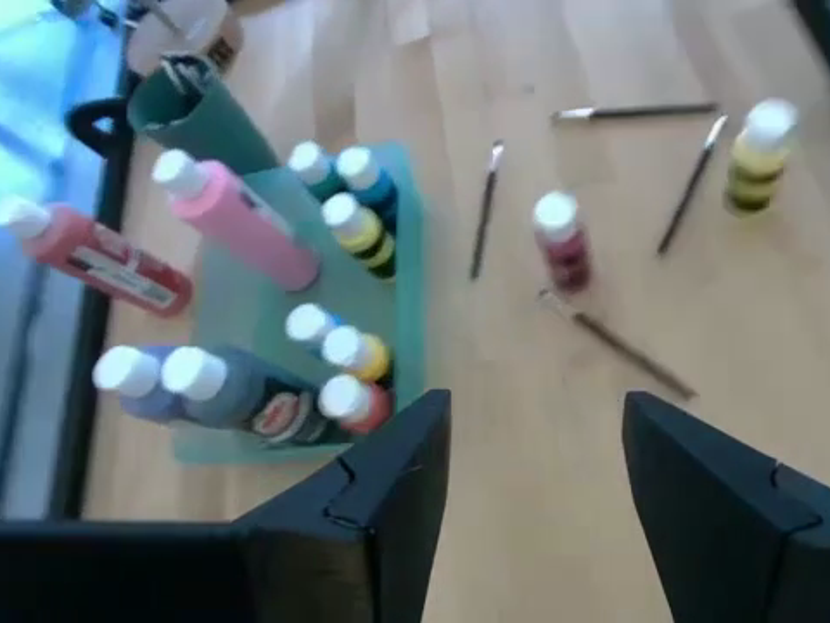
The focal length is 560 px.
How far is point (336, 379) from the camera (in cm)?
36.1
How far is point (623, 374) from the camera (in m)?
0.41
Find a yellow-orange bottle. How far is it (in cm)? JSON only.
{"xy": [761, 147], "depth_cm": 35.5}
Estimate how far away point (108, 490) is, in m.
0.49
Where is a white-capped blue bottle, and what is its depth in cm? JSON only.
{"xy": [369, 182], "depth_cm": 43.6}
